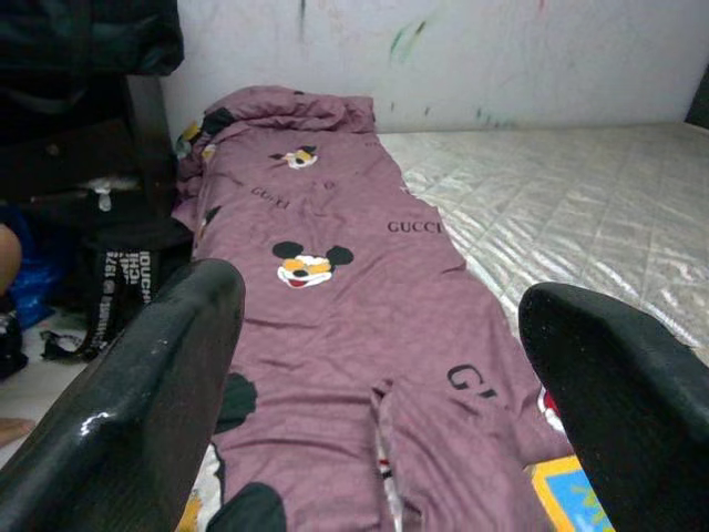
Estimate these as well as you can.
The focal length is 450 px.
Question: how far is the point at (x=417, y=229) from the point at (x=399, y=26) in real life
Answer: 76.7 centimeters

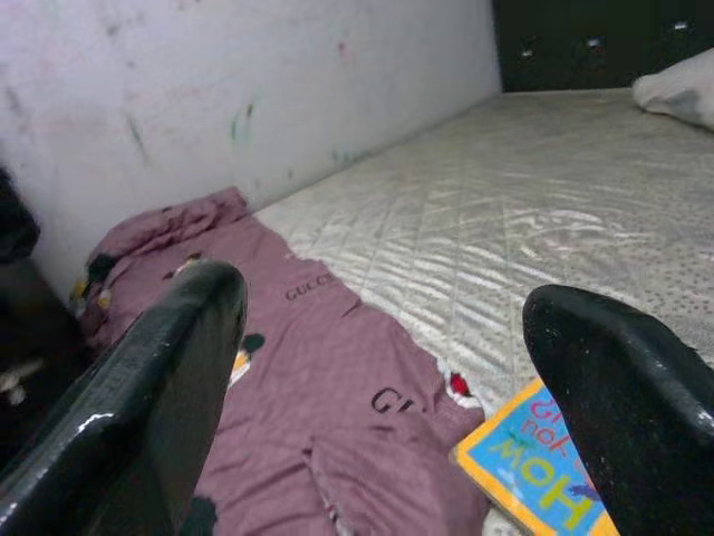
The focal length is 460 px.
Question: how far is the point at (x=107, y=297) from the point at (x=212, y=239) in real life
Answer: 30.8 centimeters

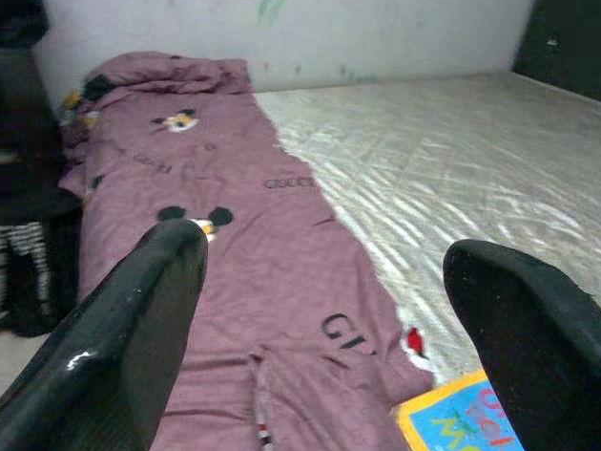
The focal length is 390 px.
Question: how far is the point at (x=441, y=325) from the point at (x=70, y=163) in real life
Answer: 109.8 centimeters

